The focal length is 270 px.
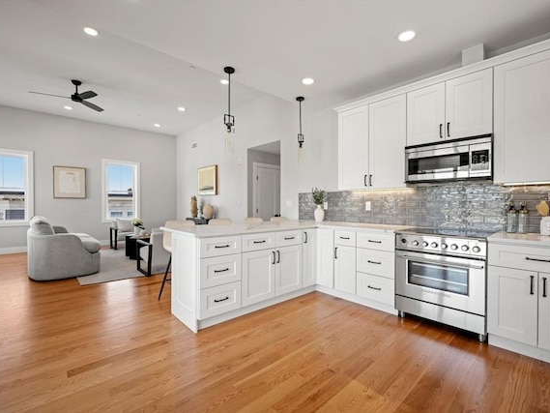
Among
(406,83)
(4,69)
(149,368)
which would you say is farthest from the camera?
(4,69)

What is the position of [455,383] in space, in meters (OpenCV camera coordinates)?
(1.22, 1.19, 1.81)

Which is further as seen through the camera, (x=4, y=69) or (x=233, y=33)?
(x=4, y=69)

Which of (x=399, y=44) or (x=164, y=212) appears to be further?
(x=164, y=212)

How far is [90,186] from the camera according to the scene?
7.54m

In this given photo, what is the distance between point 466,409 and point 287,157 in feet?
13.2

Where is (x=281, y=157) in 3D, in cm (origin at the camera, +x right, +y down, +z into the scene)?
(13, -90, 501)

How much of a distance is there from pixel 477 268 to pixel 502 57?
1.88 m

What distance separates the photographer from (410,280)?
2.77 metres

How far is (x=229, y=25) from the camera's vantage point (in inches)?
96.4

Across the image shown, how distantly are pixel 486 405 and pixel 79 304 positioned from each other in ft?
13.0

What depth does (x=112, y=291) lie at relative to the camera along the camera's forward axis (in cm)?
377

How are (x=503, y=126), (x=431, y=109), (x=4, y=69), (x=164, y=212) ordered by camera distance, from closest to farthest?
1. (x=503, y=126)
2. (x=431, y=109)
3. (x=4, y=69)
4. (x=164, y=212)

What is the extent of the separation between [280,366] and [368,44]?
2995 millimetres

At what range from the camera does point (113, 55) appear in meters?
3.98

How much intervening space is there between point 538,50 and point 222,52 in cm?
284

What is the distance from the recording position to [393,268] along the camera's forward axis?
2884 millimetres

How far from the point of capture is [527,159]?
2313 mm

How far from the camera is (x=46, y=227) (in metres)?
4.42

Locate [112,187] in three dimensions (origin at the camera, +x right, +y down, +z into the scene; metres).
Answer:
(-4.61, -0.55, 7.95)

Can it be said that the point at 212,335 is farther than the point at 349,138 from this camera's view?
No

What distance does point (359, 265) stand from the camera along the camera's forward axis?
10.4ft

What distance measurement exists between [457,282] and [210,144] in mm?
6271
